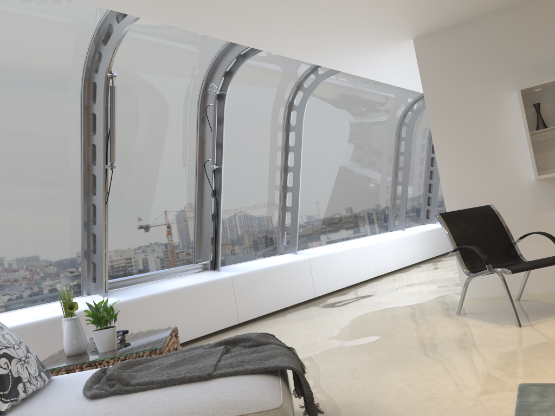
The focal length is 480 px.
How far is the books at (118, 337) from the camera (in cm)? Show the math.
Edges: (88, 338), (127, 334)
True span ≈ 29.1 cm
Span in pixels = sqrt((127 - 88)^2 + (338 - 334)^2) = 39 px
Depth = focal length * true span / span in pixels = 480 * 29.1 / 39 = 358.2 cm
